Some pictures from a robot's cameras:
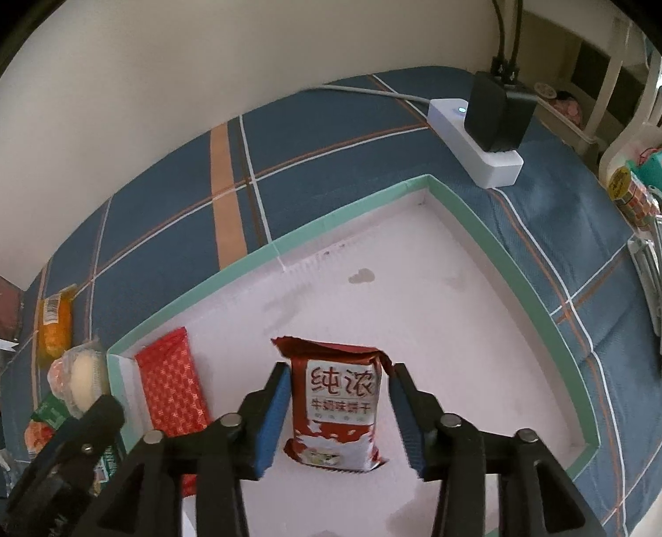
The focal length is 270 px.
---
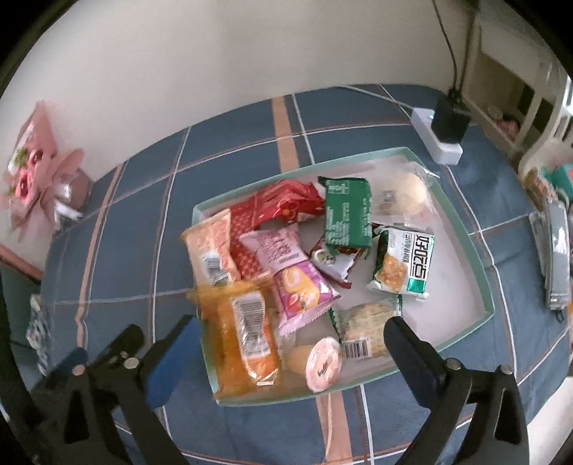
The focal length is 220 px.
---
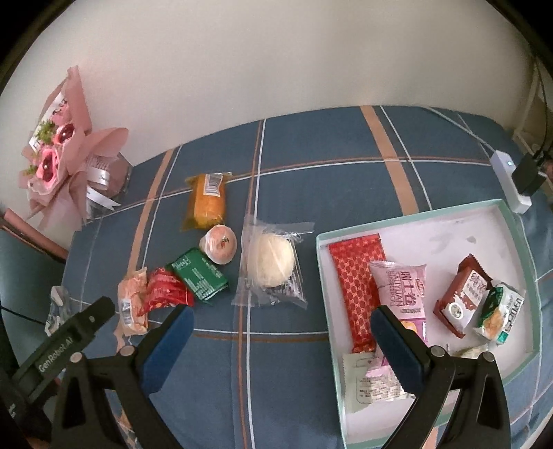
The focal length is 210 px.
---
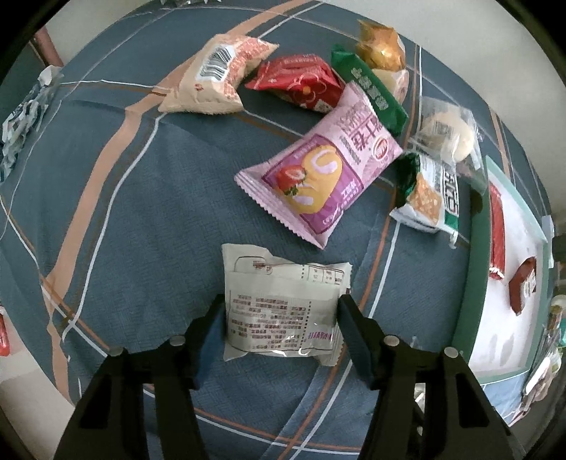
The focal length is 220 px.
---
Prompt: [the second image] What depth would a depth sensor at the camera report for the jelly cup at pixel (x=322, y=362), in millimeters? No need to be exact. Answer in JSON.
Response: {"estimate_mm": 168}

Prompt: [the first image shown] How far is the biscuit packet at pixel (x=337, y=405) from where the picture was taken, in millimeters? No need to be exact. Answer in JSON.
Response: {"estimate_mm": 112}

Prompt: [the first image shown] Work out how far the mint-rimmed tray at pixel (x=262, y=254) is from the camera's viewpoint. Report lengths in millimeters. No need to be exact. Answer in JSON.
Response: {"estimate_mm": 186}

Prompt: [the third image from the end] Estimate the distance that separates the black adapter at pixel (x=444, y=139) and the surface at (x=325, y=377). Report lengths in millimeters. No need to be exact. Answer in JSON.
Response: {"estimate_mm": 352}

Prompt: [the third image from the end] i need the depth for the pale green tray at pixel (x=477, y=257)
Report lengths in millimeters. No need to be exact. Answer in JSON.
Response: {"estimate_mm": 178}

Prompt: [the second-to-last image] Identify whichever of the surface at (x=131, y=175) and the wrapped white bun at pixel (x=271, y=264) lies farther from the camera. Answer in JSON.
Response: {"estimate": "surface at (x=131, y=175)"}

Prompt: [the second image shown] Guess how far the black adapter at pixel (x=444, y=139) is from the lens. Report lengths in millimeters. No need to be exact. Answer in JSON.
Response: {"estimate_mm": 240}

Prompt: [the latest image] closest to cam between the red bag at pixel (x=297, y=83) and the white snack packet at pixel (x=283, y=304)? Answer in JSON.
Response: {"estimate": "white snack packet"}

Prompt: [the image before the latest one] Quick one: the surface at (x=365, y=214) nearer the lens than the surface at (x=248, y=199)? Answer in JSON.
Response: {"estimate": true}

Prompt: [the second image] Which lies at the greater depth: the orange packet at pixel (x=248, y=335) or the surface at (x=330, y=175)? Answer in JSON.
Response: {"estimate": "surface at (x=330, y=175)"}

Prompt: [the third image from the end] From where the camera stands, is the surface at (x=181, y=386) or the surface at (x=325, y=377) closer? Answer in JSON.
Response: {"estimate": "surface at (x=325, y=377)"}

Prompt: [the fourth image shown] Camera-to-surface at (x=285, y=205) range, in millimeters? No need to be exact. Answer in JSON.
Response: {"estimate_mm": 132}

